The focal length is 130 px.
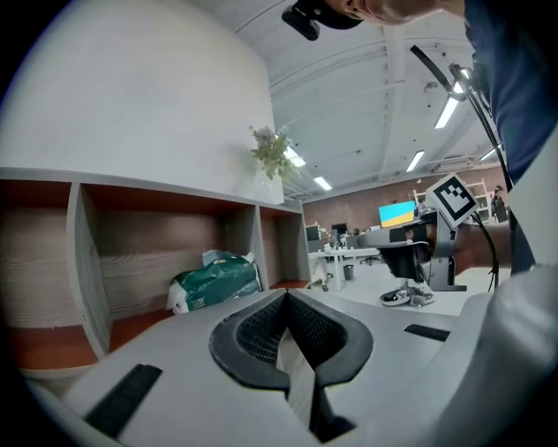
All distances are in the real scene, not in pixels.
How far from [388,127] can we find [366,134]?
1.486 ft

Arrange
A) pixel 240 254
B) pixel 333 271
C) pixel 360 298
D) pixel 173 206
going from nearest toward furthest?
pixel 173 206
pixel 240 254
pixel 360 298
pixel 333 271

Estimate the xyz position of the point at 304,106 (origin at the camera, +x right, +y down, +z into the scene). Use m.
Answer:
(0.355, -1.696, 1.548)

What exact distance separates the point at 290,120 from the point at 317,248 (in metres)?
2.365

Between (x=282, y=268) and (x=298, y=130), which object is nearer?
(x=282, y=268)

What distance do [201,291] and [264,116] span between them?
88.7 cm

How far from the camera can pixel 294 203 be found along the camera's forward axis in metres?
0.538

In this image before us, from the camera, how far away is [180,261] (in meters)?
0.256

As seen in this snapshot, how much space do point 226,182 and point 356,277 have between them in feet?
10.910

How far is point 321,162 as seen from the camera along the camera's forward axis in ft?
10.451

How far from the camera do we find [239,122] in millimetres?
488

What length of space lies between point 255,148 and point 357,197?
16.708ft

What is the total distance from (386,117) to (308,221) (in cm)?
419.0

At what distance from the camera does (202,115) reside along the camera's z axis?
1.113ft

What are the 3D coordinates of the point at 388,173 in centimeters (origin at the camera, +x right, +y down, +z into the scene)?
(367.1, -170.0, 359.7)

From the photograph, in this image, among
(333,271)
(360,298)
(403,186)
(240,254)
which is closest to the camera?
(240,254)

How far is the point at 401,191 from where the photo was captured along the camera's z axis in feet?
12.364

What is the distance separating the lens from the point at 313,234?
106.03 inches

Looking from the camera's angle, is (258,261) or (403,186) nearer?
(258,261)

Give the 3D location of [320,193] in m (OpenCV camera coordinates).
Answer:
(1.614, -1.206, 5.053)

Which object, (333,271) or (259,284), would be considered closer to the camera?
(259,284)

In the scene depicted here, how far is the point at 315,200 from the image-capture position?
17.251 ft

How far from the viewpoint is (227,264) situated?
23.0cm
